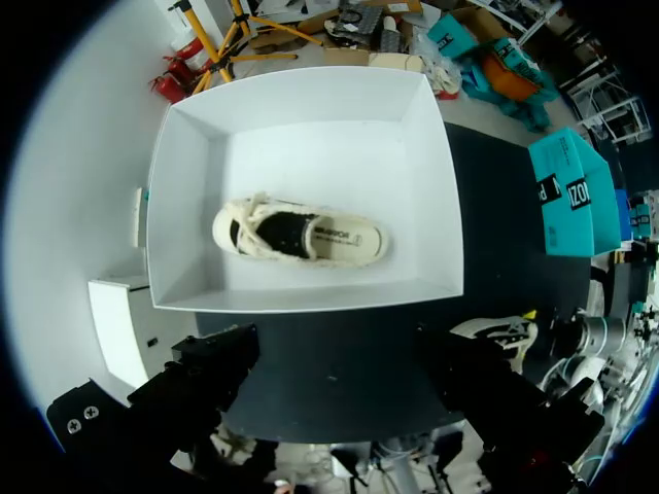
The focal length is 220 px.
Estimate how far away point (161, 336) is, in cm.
39.3
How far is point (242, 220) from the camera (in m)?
0.255
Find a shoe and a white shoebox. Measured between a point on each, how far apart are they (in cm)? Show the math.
Shoe: pixel (259, 226), depth ≈ 27.7 cm
White shoebox: pixel (348, 139), depth ≈ 34.0 cm
Difference in the image plane ≈ 20.4 cm
Depth difference = 34.0 - 27.7 = 6.3 cm
Total distance = √(difference in the image plane² + depth difference²) = √(20.4² + 6.3²) = 21.4 cm
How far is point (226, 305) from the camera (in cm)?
22.7
